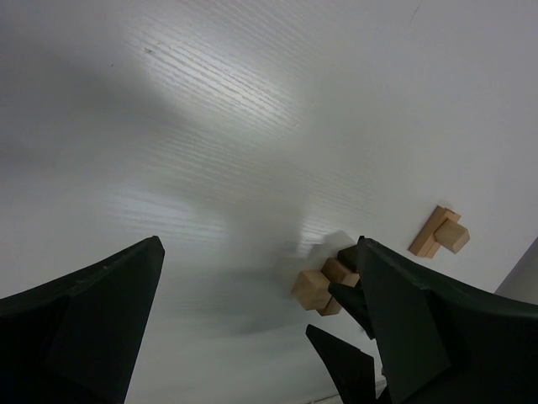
Operator: Do you know how wide the tan cube @ 311,288 is? Tell me briefly.
Robot: Best guess: 4.0 centimeters.
Operator: How far away does the tan cube @ 311,288 sit from the point where this was shot? Tell me briefly.
Robot: 34.3 centimeters or so.
